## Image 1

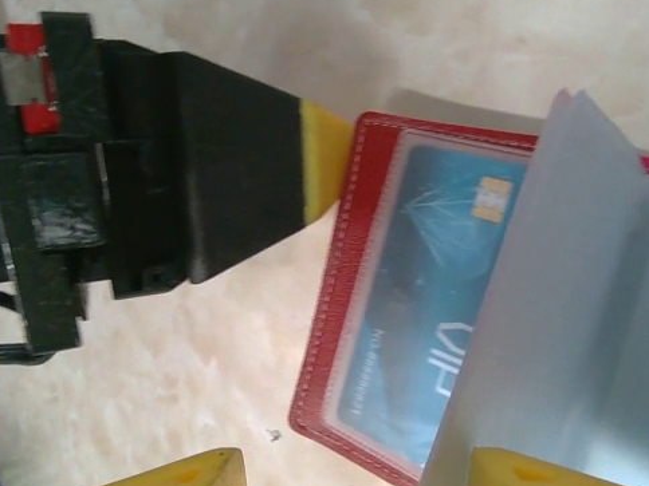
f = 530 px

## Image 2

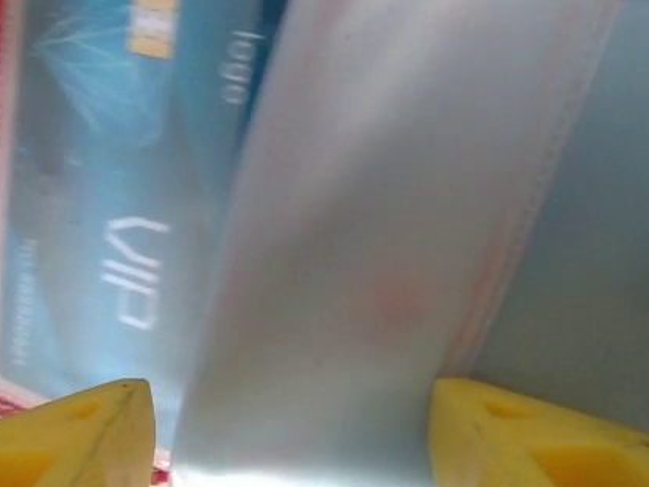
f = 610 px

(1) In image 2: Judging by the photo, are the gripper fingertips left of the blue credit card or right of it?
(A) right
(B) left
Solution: (A) right
